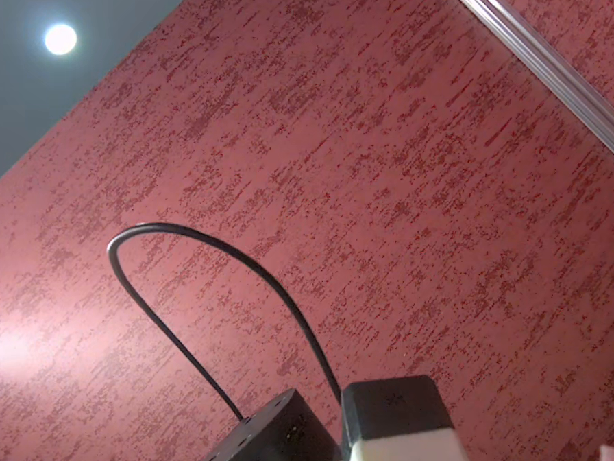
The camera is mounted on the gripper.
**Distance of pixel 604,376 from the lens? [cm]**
62.9

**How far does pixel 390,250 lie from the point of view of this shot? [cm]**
71.0

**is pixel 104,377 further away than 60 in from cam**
No

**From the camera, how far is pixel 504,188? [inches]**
27.7

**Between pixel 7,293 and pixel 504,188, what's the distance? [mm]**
752

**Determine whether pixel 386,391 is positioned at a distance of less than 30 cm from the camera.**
Yes

